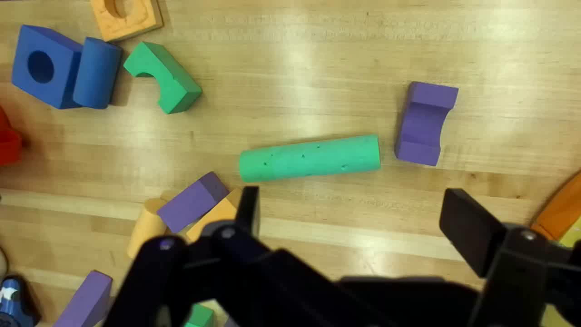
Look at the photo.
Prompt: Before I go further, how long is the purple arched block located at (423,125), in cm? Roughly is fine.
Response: 8 cm

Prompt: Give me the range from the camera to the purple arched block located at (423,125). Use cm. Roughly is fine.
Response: 33 cm

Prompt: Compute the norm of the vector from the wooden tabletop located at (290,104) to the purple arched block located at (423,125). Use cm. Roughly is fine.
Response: 14 cm

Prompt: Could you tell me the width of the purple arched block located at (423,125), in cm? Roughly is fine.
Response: 4 cm

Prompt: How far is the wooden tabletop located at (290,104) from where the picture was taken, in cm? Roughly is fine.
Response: 38 cm

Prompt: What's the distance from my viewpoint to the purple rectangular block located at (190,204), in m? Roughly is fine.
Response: 0.40 m

